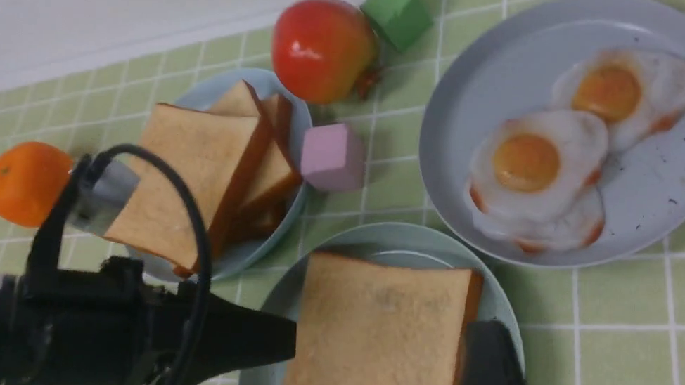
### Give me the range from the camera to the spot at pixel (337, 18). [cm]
The depth is 45.1 cm.

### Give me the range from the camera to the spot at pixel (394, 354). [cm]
The depth is 36.2 cm.

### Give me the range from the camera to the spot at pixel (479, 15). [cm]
The depth is 48.1 cm.

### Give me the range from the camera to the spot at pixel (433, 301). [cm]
The depth is 36.8 cm.

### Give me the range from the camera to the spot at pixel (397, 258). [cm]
The depth is 42.1 cm.

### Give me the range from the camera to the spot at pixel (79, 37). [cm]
The depth is 68.2 cm.

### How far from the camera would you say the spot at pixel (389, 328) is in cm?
Close to 36.8 cm.

